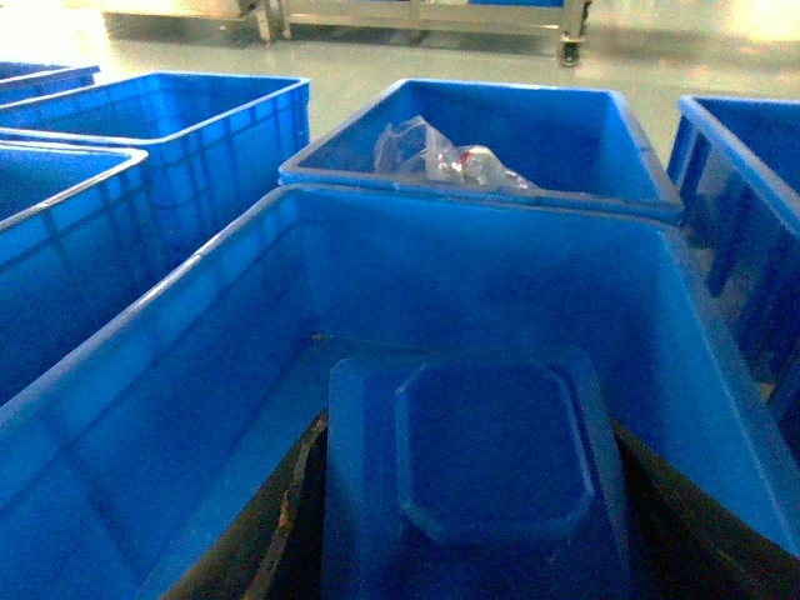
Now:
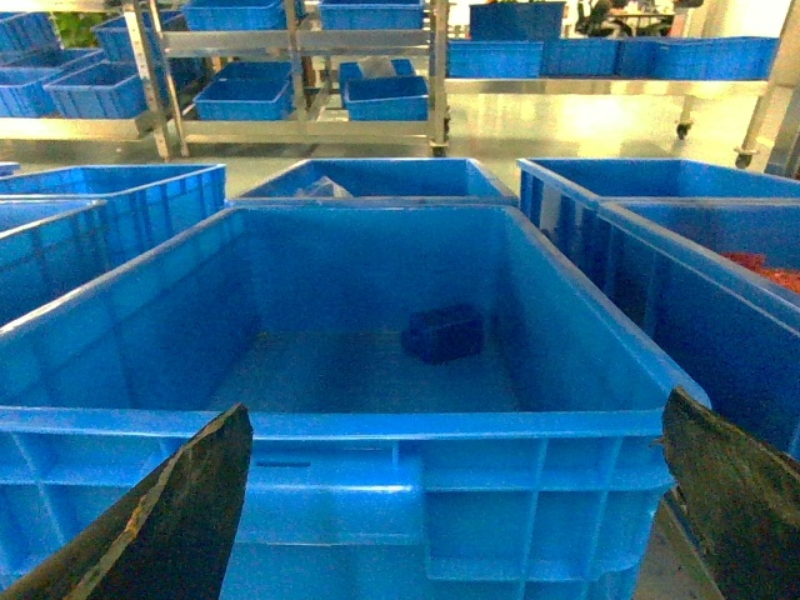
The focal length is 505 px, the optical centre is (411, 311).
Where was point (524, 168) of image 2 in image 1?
[686, 113]
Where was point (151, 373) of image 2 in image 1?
[137, 470]
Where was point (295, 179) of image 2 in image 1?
[384, 111]
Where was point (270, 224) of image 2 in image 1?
[332, 211]
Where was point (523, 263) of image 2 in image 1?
[683, 358]
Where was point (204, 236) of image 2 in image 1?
[232, 251]
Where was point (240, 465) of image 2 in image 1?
on the gripper
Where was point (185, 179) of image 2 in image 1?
[256, 106]
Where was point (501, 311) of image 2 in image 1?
[629, 380]
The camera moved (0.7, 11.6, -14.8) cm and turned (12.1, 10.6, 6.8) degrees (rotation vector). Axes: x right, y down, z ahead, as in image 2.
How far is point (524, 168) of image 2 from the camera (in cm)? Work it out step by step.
Same point in image 1: (686, 113)
Lens distortion: small
With the camera's turn undone = (686, 113) rotated by (-12.1, -10.6, -6.8) degrees = (547, 216)
Disparity in y = 216 − 168 = 48 px
Pixels from centre = 216 − 311 = -95 px
Depth = (focal length × move down − pixels from centre × move ahead) ÷ disparity = (505 × 11.6 − (-95) × (-14.8)) ÷ 48 = (5858 − 1406) ÷ 48 = 4452 ÷ 48 = 92.8 cm
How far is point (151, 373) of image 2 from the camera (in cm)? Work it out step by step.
Same point in image 1: (137, 470)
Lens distortion: small
With the camera's turn undone = (137, 470) rotated by (-12.1, -10.6, -6.8) degrees = (-7, 679)
Disparity in y = 679 − 373 = 306 px
Pixels from centre = 679 − 311 = 368 px
Depth = (focal length × move down − pixels from centre × move ahead) ÷ disparity = (505 × 11.6 − 368 × (-14.8)) ÷ 306 = (5858 − (-5446.4)) ÷ 306 = 11304.4 ÷ 306 = 36.9 cm
